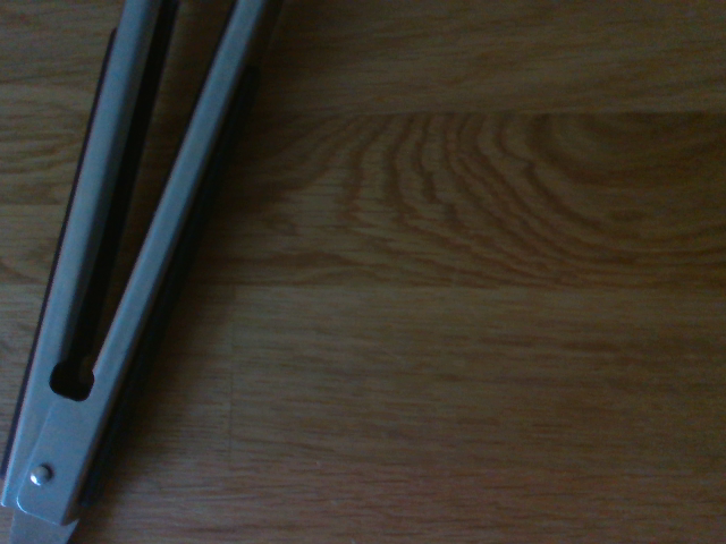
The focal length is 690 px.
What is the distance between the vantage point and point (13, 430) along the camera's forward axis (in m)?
0.197

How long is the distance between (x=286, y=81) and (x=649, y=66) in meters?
0.109

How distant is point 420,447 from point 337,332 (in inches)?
1.65

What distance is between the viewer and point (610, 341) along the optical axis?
0.204 meters

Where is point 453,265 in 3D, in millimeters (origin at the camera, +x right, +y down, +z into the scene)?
(27, 0, 206)

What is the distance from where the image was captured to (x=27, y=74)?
0.701ft

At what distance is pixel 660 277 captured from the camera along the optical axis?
8.03 inches

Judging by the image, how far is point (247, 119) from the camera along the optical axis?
0.687 ft

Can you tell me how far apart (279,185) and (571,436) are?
114 millimetres

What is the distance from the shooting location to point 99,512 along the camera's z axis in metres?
0.207

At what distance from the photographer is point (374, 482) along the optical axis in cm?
20.4

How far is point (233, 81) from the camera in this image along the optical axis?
190mm

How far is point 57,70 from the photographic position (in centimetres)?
21.4

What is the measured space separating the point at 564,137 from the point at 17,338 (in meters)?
0.176

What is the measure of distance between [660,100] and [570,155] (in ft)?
0.102

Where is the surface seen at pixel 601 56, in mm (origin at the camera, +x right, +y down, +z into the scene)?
(71, -63, 207)

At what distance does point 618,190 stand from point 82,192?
0.154 m

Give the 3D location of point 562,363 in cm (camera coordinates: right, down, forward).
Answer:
(5.8, 2.9, 20.4)
